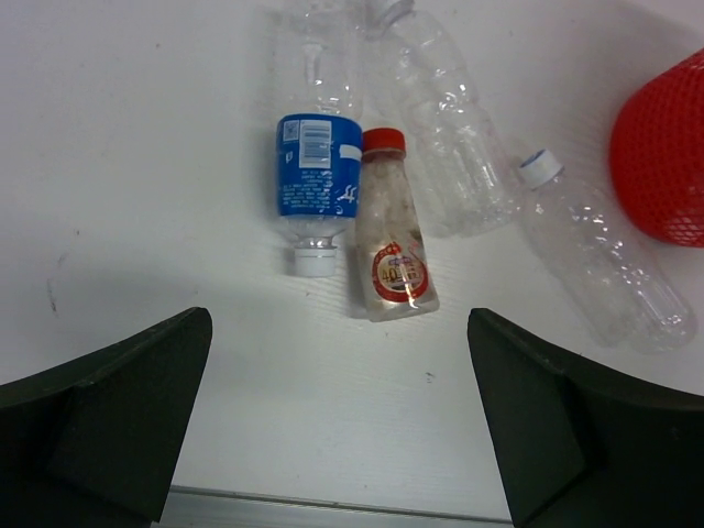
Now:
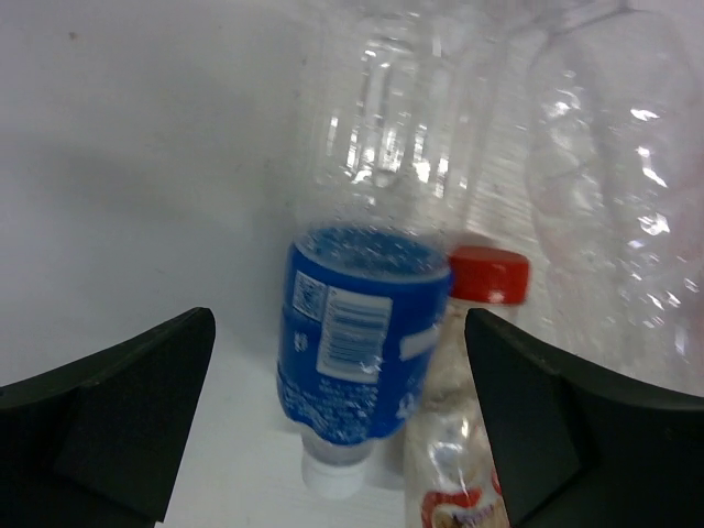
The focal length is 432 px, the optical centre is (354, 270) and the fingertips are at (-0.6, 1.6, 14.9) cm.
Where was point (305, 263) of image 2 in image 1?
[287, 117]
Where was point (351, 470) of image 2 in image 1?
[328, 252]
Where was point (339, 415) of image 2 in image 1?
[313, 190]
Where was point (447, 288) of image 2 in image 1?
[360, 129]
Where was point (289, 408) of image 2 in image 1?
[285, 205]
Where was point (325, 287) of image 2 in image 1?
[298, 121]
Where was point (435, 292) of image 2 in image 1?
[353, 125]
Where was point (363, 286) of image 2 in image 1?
[316, 117]
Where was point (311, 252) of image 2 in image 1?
[290, 114]
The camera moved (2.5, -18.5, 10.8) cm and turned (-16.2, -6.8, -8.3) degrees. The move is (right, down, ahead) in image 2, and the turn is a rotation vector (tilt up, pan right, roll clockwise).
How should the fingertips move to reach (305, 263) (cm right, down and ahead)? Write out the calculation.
Match in image 1: (287, 117)
Lens distortion: small
Without the rotation = (287, 117) rotated by (16.2, 6.8, 8.3) degrees = (368, -44)
Parallax in y = -44 − 263 = -307 px
Pixels from centre = -44 − 270 = -314 px
Depth = (focal length × move down − pixels from centre × move ahead) ÷ parallax = (432 × (-18.5) − (-314) × 10.8) ÷ (-307) = (-7992 − (-3391.2)) ÷ (-307) = -4600.8 ÷ (-307) = 15.0 cm
Right of the camera = (x − centre x) × depth ÷ focal length = (305 − 354) × 15.0 ÷ 432 = -1.7 cm
Down from the camera = (y − centre y) × depth ÷ focal length = (263 − 270) × 15.0 ÷ 432 = -0.2 cm
From the fingertips = (right, down, depth) − fingertips = (-1.7, -0.2, 15.0) − (-0.6, 1.6, 14.9) = (-1.1, -1.8, 0.1) cm
If I closed now, would that point be between the fingertips? maybe
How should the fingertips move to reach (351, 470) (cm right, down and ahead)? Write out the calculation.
Match in image 1: (328, 252)
Lens distortion: small
Without the rotation = (328, 252) rotated by (16.2, 6.8, 8.3) degrees = (392, 125)
Parallax in y = 125 − 470 = -345 px
Pixels from centre = 125 − 270 = -145 px
Depth = (focal length × move down − pixels from centre × move ahead) ÷ parallax = (432 × (-18.5) − (-145) × 10.8) ÷ (-345) = (-7992 − (-1566)) ÷ (-345) = -6426 ÷ (-345) = 18.6 cm
Right of the camera = (x − centre x) × depth ÷ focal length = (351 − 354) × 18.6 ÷ 432 = -0.1 cm
Down from the camera = (y − centre y) × depth ÷ focal length = (470 − 270) × 18.6 ÷ 432 = 8.6 cm
From the fingertips = (right, down, depth) − fingertips = (-0.1, 8.6, 18.6) − (-0.6, 1.6, 14.9) = (0.5, 7.0, 3.7) cm
If I closed now, would that point be between the fingertips? no
